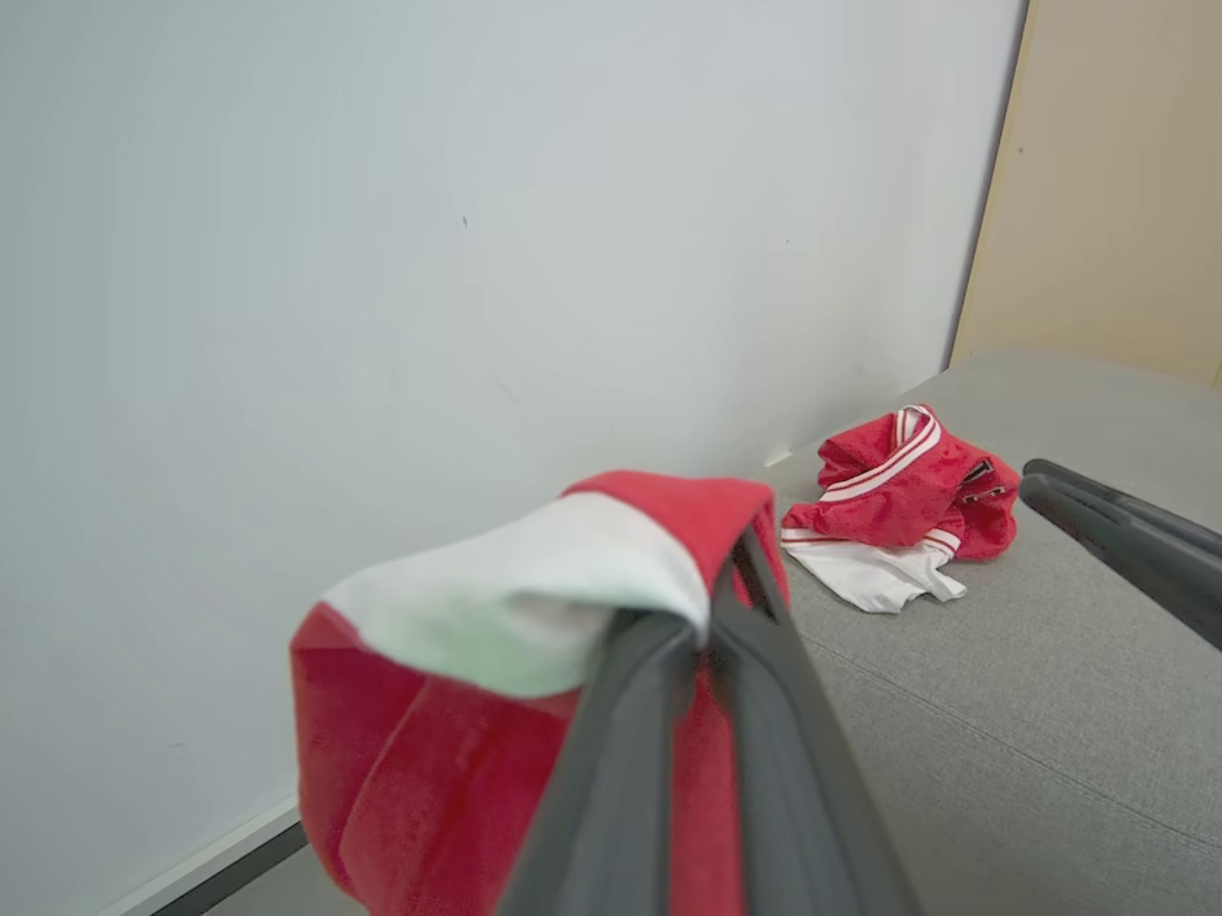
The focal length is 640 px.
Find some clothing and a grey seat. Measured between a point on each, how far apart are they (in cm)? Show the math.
Clothing: at (912, 511), depth ≈ 52.0 cm
Grey seat: at (1079, 797), depth ≈ 39.9 cm
Difference in the image plane ≈ 19.1 cm
Depth difference = 52.0 - 39.9 = 12.1 cm
Total distance = √(difference in the image plane² + depth difference²) = √(19.1² + 12.1²) = 22.6 cm
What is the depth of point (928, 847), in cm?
44.9
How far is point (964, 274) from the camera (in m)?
1.653
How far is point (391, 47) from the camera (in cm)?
49.4
